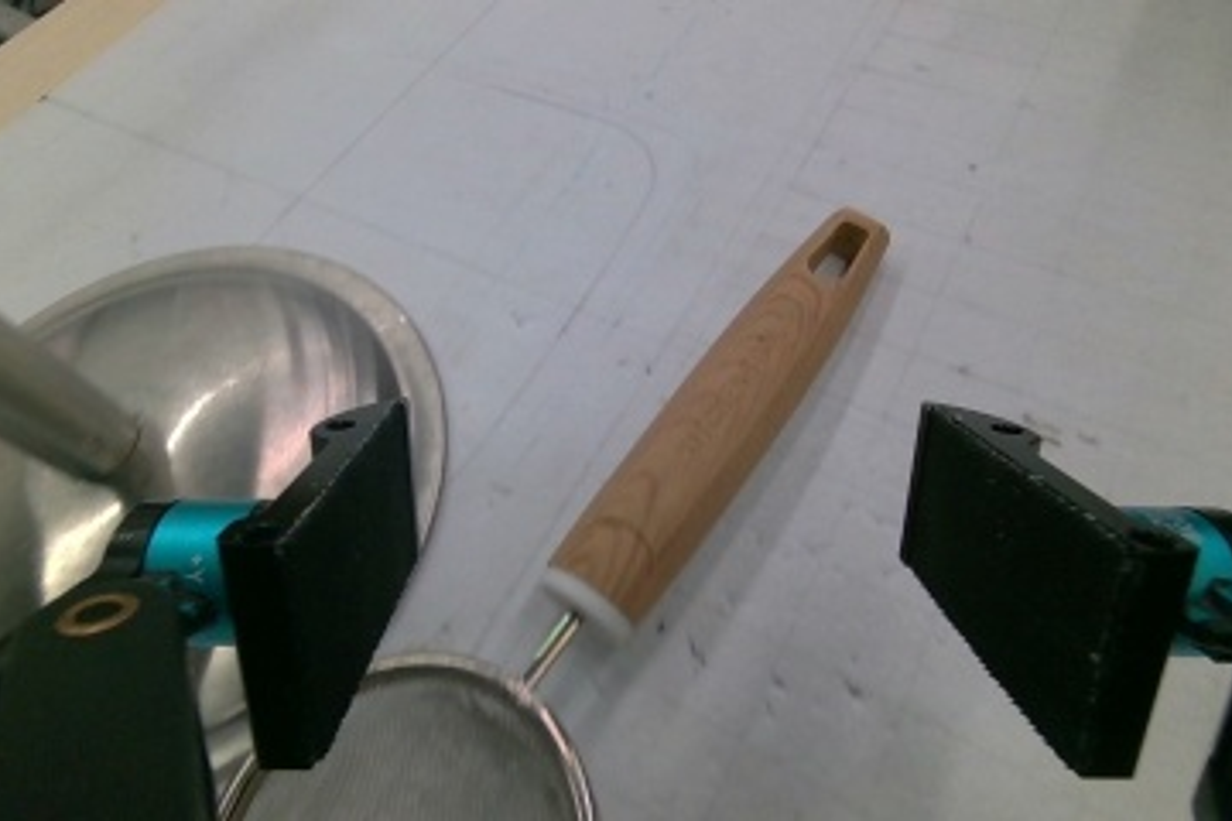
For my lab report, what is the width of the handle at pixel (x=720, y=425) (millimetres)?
23 mm wide.
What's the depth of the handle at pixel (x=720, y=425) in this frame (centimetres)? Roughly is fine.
16 cm, roughly.
